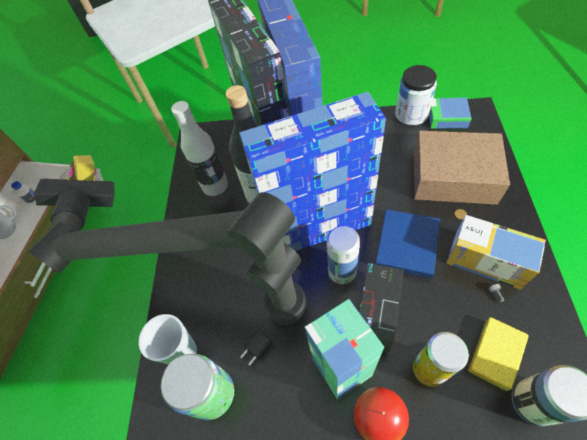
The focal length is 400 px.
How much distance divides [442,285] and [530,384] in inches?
8.14

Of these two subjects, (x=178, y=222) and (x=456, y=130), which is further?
(x=456, y=130)

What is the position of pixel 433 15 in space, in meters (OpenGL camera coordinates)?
(0.739, 1.085, -2.107)

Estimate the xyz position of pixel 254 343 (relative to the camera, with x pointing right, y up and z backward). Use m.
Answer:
(-0.067, -0.211, -0.679)

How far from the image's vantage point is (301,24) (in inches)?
25.88

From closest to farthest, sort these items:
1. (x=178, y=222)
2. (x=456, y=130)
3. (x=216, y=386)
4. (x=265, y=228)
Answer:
(x=265, y=228) → (x=178, y=222) → (x=216, y=386) → (x=456, y=130)

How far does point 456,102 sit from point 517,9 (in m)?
1.62

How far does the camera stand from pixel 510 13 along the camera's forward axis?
2053 millimetres

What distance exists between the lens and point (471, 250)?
674mm

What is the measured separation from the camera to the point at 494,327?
0.65 m

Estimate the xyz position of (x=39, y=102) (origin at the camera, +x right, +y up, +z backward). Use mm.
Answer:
(-1304, 606, -2050)

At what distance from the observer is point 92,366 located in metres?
1.32

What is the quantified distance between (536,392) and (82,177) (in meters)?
0.88

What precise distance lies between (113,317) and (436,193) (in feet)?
3.85

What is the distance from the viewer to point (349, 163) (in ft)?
2.00

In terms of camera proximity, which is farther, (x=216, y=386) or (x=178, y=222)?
(x=216, y=386)

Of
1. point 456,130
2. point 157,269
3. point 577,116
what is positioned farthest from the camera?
point 577,116

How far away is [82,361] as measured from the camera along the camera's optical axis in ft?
4.38

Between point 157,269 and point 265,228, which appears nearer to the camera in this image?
point 265,228

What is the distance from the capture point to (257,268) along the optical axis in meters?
0.56

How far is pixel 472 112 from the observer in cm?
93.0

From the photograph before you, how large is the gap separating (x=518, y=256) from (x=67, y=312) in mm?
1440

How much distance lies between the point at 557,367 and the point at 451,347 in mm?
138
